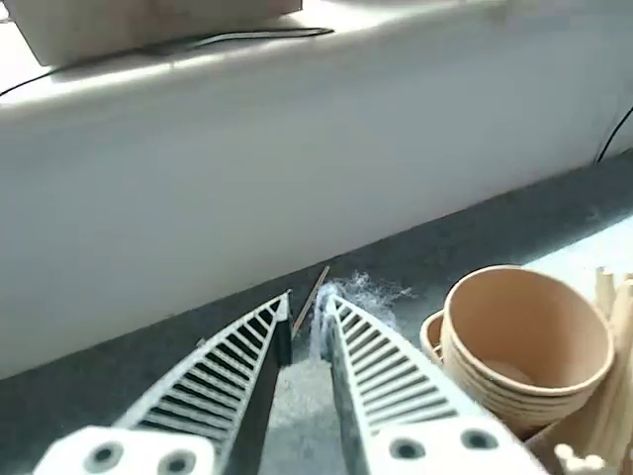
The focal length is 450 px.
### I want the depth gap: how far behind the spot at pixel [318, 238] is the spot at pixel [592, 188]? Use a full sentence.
From the camera, the spot at pixel [592, 188] is more distant than the spot at pixel [318, 238] by 8.7 cm.

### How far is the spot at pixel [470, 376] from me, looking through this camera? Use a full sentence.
The distance from the camera to the spot at pixel [470, 376] comes out to 22.4 cm.

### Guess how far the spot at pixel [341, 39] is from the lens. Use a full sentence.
Looking through the camera, the spot at pixel [341, 39] is about 32.5 cm away.

